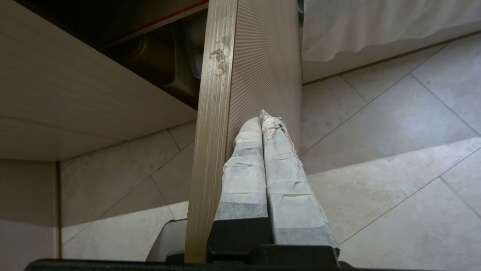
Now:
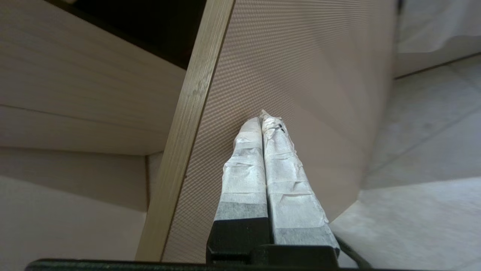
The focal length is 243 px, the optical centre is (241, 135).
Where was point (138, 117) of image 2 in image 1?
[49, 111]
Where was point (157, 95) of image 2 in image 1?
[75, 84]
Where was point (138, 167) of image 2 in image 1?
[46, 175]
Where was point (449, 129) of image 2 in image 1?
[343, 126]
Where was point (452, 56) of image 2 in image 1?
[342, 68]
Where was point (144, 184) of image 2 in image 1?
[54, 194]
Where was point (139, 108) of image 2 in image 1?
[53, 100]
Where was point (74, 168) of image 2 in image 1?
out of view
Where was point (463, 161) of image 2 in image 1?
[352, 151]
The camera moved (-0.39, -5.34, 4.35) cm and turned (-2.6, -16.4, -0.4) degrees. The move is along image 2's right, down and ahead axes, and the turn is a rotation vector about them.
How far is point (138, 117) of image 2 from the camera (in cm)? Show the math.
In image 1: (49, 111)
Lens distortion: small
Corrected for the turn = (49, 111) rotated by (2.6, 16.4, 0.4) degrees = (143, 103)
Shift in y = 103 - 117 = -14 px
Pixels from centre = 103 - 135 = -32 px
Depth = (focal length * move down - pixels from centre * move ahead) / shift = (243 * (-5.34) - (-32) * 4.35) / (-14) = (-1297.62 - (-139.2)) / (-14) = -1158.42 / (-14) = 82.7 cm
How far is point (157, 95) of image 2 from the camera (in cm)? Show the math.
In image 1: (75, 84)
Lens distortion: small
Corrected for the turn = (75, 84) rotated by (2.6, 16.4, 0.4) degrees = (162, 79)
Shift in y = 79 - 95 = -16 px
Pixels from centre = 79 - 135 = -56 px
Depth = (focal length * move down - pixels from centre * move ahead) / shift = (243 * (-5.34) - (-56) * 4.35) / (-16) = (-1297.62 - (-243.6)) / (-16) = -1054.02 / (-16) = 65.9 cm
